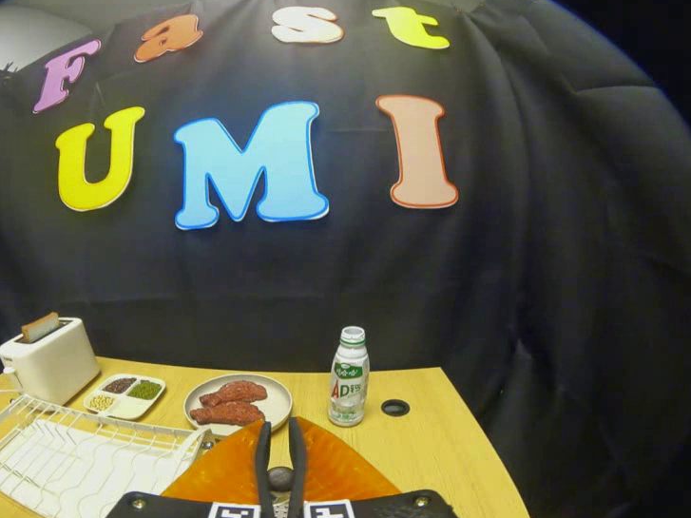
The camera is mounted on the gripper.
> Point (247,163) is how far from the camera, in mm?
The depth is 594 millimeters.
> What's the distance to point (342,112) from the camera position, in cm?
The camera is 60 centimeters from point (342,112).
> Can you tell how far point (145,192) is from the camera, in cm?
Roughly 58 centimeters from the viewpoint.
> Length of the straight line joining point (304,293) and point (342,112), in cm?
Approximately 45 centimeters.
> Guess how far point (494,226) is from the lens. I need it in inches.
I'd say 26 inches.
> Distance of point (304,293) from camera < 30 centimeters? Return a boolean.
false
